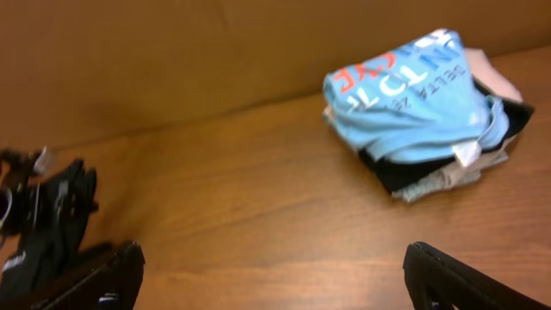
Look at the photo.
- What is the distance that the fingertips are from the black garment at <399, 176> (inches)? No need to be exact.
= 15
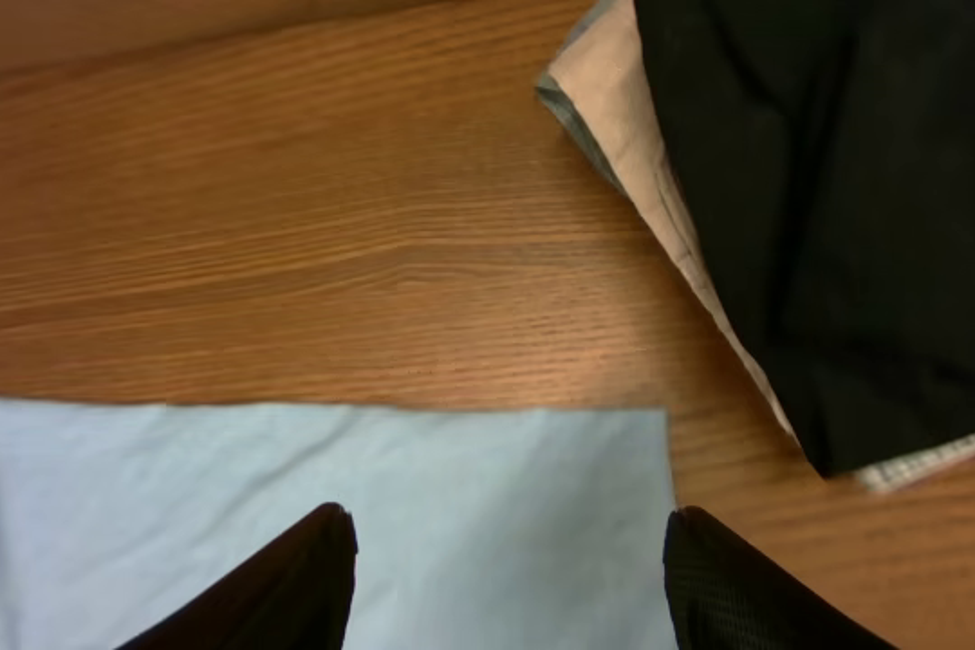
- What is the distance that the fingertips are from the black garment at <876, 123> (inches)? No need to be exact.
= 6
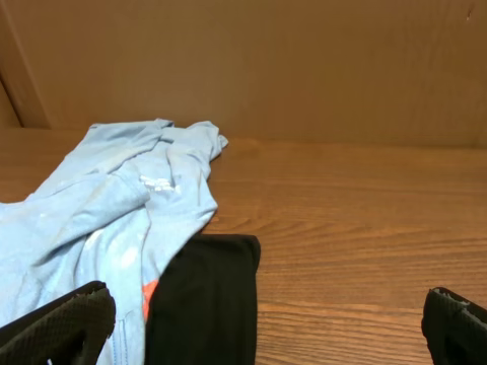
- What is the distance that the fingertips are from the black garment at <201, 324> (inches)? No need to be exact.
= 7
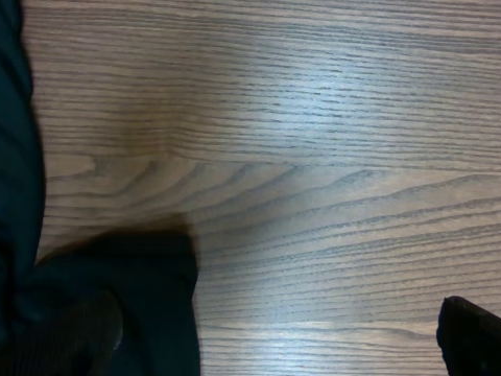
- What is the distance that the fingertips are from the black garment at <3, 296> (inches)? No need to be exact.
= 8
